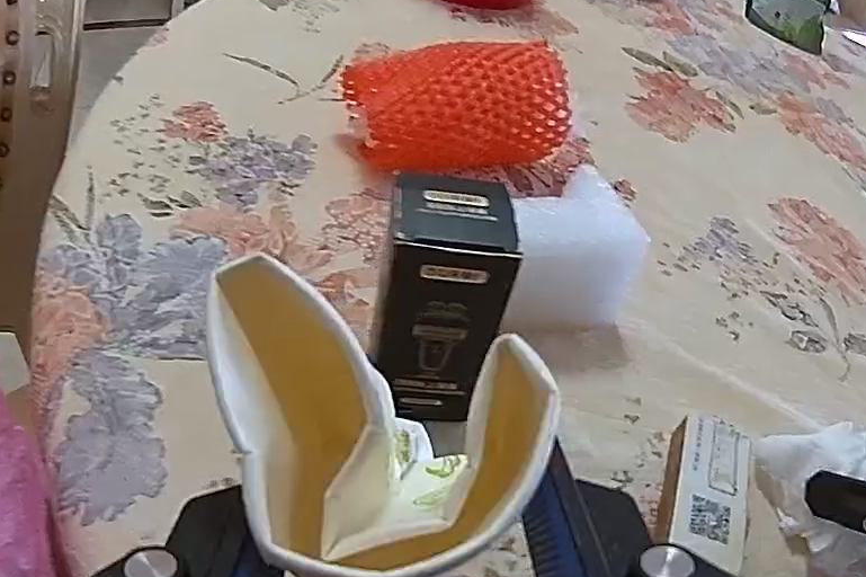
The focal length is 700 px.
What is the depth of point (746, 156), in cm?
49.9
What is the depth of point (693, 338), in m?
0.32
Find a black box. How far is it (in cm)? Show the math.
Position in the image: (454, 239)
Opposite edges: (380, 289), (504, 309)
Span in the image = √((504 - 380)² + (309 - 289)²) = 126 px
Physical span ≈ 4.0 cm
Depth = focal length × physical span / span in the image = 700 × 4.0 / 126 = 22.2 cm
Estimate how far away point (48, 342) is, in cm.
25.5
